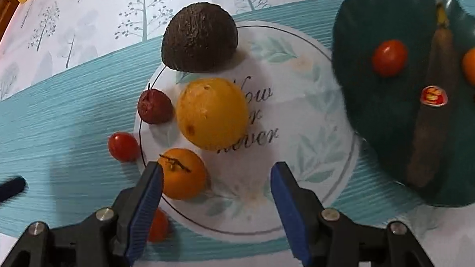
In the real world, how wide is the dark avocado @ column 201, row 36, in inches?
Around 2.5 in.
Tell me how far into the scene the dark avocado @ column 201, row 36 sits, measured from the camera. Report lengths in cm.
Around 18.3 cm.
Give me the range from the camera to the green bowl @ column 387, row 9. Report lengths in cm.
Around 19.4 cm.
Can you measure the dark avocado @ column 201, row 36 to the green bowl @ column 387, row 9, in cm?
Around 19.5 cm.
